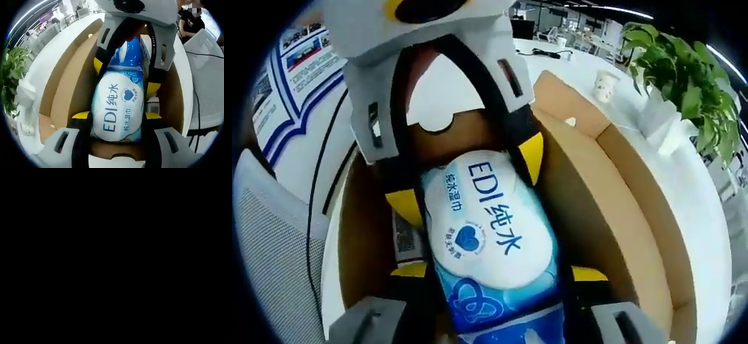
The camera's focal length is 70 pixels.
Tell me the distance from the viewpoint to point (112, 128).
Roughly 87 millimetres.

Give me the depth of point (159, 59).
Roughly 77 millimetres.

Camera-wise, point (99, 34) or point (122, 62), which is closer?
Point (99, 34).

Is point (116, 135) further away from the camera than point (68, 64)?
No.

